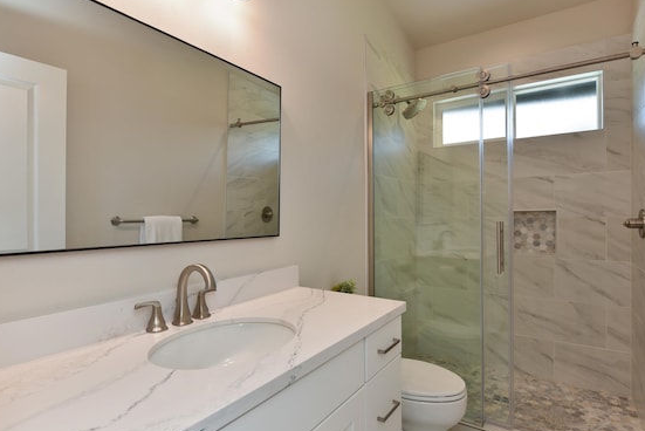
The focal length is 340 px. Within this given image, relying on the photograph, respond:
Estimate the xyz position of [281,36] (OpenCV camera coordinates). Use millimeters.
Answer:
(-183, -806, 1539)

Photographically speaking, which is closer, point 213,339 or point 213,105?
point 213,339

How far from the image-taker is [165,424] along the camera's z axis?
0.52 meters

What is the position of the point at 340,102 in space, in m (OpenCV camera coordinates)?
(0.11, -0.66, 1.98)

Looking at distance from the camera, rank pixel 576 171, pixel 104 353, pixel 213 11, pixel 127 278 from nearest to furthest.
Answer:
pixel 104 353
pixel 127 278
pixel 213 11
pixel 576 171

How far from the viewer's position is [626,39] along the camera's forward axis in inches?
87.0

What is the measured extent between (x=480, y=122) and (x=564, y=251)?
1218 mm

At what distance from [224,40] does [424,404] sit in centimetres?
166

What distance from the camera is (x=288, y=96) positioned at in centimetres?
158

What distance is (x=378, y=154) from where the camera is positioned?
7.46 feet

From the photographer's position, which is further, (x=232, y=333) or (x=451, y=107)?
(x=451, y=107)

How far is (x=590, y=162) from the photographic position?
2.34 metres

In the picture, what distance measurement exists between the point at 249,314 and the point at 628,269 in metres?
2.54

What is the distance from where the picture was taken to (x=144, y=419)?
1.75ft

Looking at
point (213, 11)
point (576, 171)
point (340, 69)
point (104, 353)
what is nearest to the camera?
point (104, 353)

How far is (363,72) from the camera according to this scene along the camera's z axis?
2217mm

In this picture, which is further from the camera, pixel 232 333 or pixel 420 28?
pixel 420 28

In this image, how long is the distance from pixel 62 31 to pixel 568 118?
295 centimetres

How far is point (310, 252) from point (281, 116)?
659 millimetres

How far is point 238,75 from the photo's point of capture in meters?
1.32

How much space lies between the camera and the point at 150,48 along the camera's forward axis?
1058 millimetres

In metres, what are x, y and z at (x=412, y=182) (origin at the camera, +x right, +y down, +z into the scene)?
(0.65, -0.24, 2.42)

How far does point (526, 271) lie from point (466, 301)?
80cm
